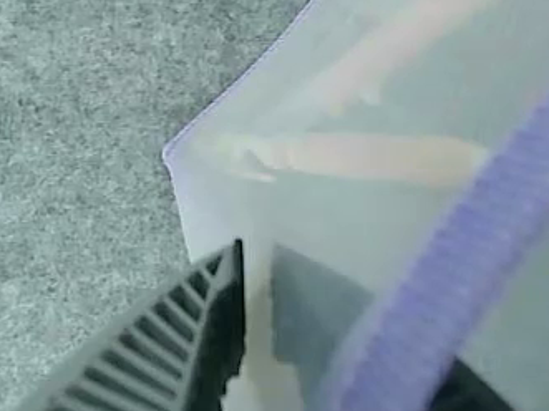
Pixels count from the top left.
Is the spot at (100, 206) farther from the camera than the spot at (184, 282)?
Yes
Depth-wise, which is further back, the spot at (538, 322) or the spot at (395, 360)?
The spot at (538, 322)
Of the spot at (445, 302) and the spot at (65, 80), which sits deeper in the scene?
The spot at (65, 80)
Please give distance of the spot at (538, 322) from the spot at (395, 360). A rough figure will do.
0.17 meters
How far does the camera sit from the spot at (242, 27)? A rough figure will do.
0.27 meters
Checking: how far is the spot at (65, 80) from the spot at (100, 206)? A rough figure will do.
0.05 meters
